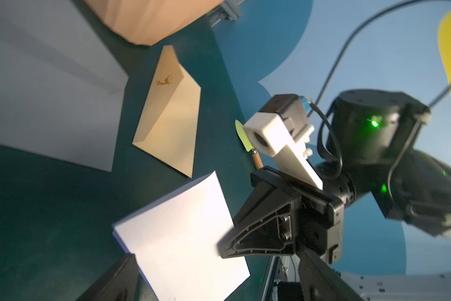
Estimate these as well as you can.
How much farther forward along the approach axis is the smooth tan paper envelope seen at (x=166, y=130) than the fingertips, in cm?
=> 21.4 cm
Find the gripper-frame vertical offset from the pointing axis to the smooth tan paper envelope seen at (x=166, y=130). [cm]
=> down by 2.2 cm
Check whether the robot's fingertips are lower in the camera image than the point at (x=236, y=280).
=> no
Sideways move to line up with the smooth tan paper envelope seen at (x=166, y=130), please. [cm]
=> left by 8.5 cm
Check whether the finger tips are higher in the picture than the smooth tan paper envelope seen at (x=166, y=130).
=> no
